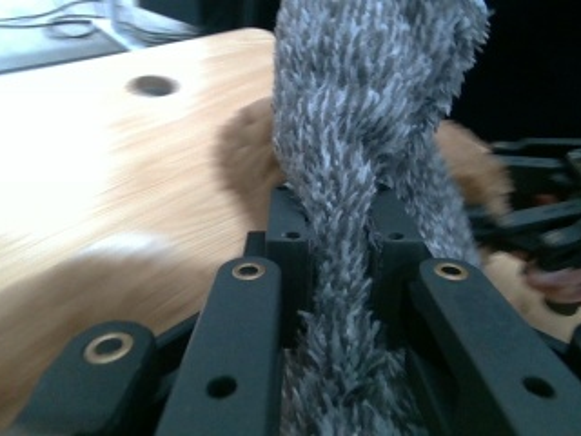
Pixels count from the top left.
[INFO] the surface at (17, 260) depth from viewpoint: 256 millimetres
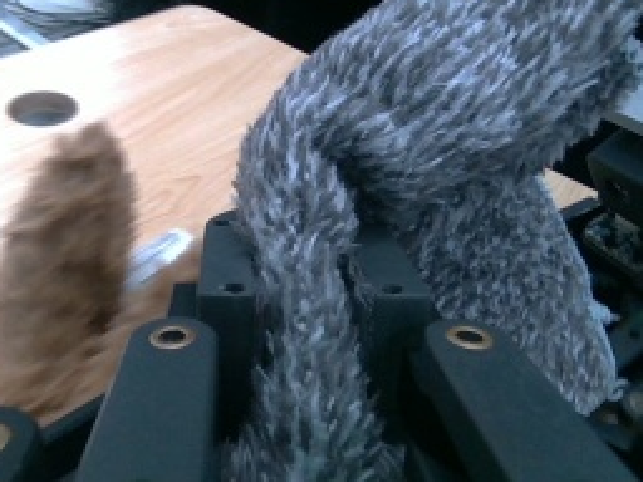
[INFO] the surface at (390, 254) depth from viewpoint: 96 millimetres
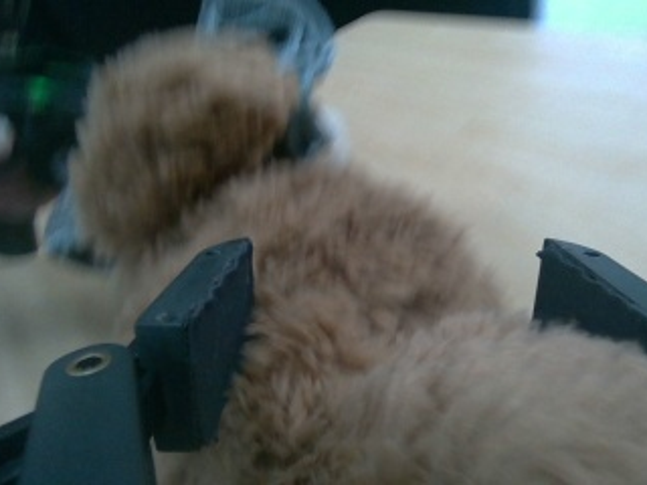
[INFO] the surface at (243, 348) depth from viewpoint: 86 millimetres
